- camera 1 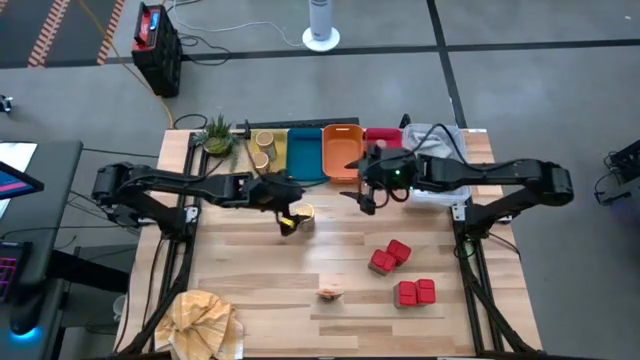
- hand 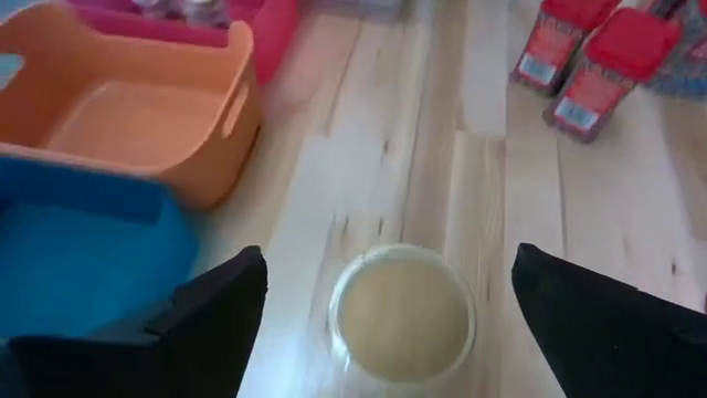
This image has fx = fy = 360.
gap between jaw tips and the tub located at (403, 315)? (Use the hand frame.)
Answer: 0.039 metres.
